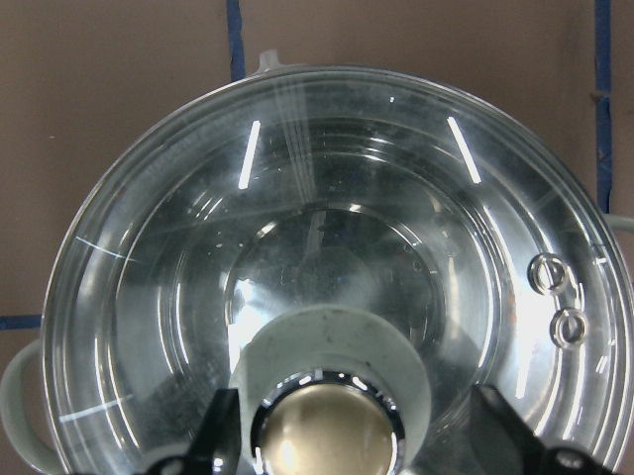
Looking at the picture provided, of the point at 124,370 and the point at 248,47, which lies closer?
the point at 124,370

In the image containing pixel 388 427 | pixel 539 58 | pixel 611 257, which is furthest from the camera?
pixel 539 58

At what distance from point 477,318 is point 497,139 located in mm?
120

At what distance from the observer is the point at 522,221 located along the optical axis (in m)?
0.20

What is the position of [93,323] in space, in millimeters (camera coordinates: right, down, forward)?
(-97, 37, 199)

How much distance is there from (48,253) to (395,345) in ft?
0.92

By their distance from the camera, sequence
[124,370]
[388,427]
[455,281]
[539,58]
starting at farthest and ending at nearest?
[539,58], [455,281], [124,370], [388,427]

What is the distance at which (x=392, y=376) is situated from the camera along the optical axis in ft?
0.50

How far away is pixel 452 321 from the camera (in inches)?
10.76

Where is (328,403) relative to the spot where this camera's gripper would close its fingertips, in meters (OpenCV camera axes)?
(-0.009, -0.011, -0.030)

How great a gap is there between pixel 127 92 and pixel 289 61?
0.372 ft

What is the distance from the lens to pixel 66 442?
0.19m

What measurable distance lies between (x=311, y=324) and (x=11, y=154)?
0.940ft

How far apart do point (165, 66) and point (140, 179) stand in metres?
0.16

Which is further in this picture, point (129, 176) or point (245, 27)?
point (245, 27)

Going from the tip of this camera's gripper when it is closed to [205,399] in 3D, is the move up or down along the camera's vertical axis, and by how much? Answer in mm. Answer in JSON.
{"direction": "down", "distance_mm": 32}

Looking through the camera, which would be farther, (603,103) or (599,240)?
(603,103)

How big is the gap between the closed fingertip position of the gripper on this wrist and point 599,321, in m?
0.11

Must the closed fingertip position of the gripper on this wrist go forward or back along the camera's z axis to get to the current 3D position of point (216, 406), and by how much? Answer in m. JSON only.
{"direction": "back", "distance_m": 0.024}

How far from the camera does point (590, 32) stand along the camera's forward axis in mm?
298

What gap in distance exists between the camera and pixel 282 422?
13.1 centimetres

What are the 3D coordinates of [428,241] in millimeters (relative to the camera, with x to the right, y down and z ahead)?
(63, 2, 265)

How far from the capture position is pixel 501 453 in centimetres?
12.3

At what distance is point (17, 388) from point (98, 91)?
20.1cm

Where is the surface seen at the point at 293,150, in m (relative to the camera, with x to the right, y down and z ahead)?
(-0.012, -0.041, 0.216)

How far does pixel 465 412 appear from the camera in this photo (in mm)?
272

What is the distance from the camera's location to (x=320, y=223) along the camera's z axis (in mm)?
273
